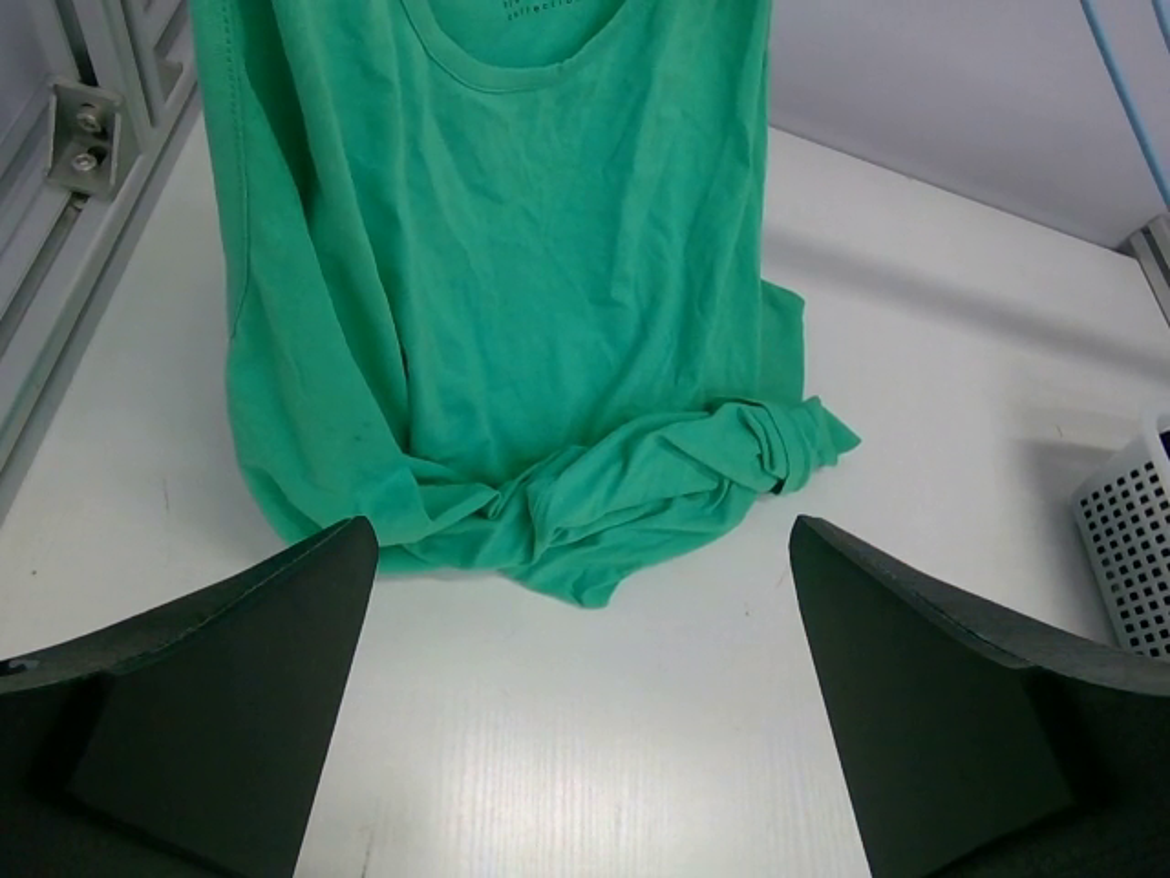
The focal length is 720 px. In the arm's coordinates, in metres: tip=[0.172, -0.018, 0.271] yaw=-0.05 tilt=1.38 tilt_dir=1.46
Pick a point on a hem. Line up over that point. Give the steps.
Hem: pixel (604, 522)
Where the gripper would land: (435, 709)
Offset right in the image ~ 0.082 m
Offset up in the image ~ 0.100 m
Image right, in the arm's axes = (cos(yaw), sin(yaw)) = (cos(-0.05), sin(-0.05)) = (0.999, -0.050)
Image up, in the arm's axes = (-sin(yaw), cos(yaw)) = (0.050, 0.999)
Move = offset right * image right + offset up * image up = 0.082 * (0.999, -0.050) + 0.100 * (0.050, 0.999) = (0.087, 0.096) m
New position = tip + move = (0.172, -0.018) + (0.087, 0.096) = (0.259, 0.078) m
Distance to move = sqrt(0.087**2 + 0.096**2) = 0.130 m
Lined up already (within 0.02 m)? 0.130 >= 0.02, so no
